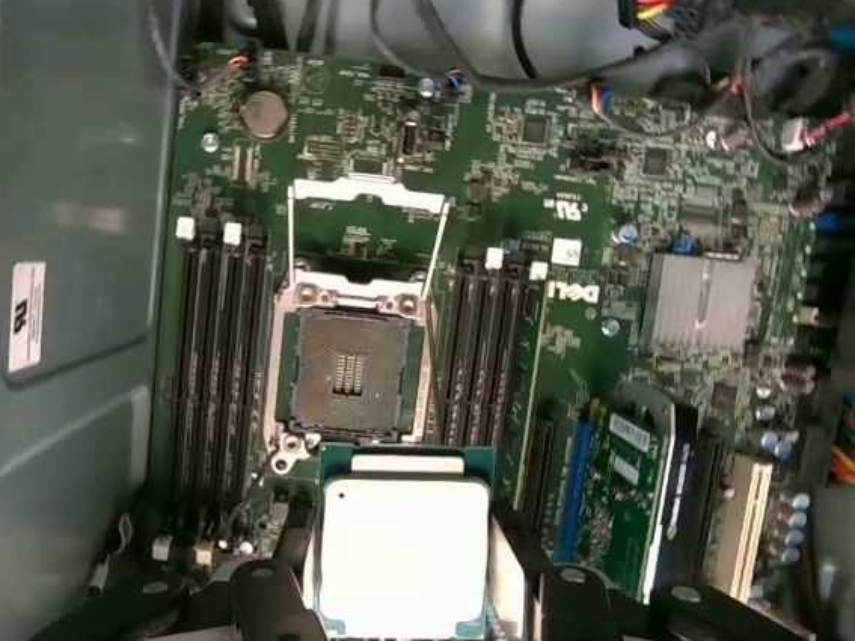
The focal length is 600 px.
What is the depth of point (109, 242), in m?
0.219
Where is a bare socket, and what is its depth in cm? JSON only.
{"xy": [350, 376], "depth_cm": 28.2}
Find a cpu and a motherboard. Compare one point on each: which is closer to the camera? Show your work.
Cpu: pixel (403, 548), depth ≈ 14.7 cm
Motherboard: pixel (569, 172), depth ≈ 27.7 cm
Depths: 14.7 < 27.7
Closer to the camera: cpu
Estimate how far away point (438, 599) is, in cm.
14.8
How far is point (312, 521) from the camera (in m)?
0.143
